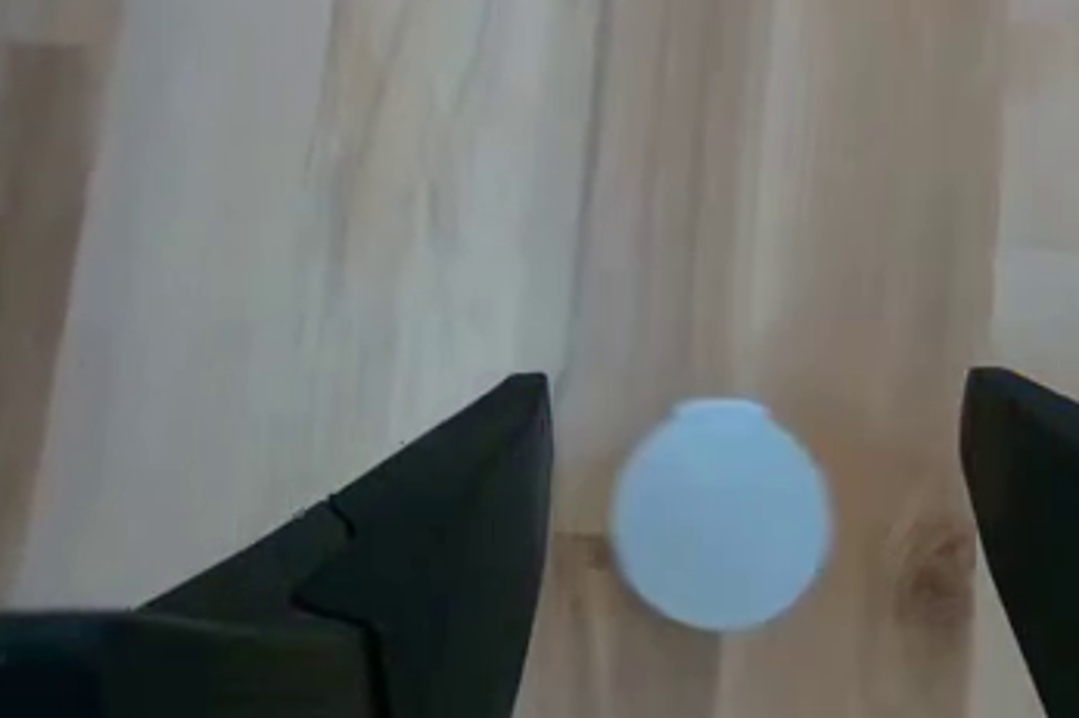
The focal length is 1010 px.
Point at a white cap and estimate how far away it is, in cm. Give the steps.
Position in the image: (719, 501)
Opposite edges: (642, 442), (799, 598)
Span in pixels = sqrt((799 - 642)^2 + (598 - 442)^2) = 221 px
Real span ≈ 2.6 cm
Depth = focal length * real span / span in pixels = 1010 * 2.6 / 221 = 11.9 cm
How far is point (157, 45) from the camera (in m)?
0.203
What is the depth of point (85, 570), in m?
0.187
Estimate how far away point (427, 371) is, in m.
0.188
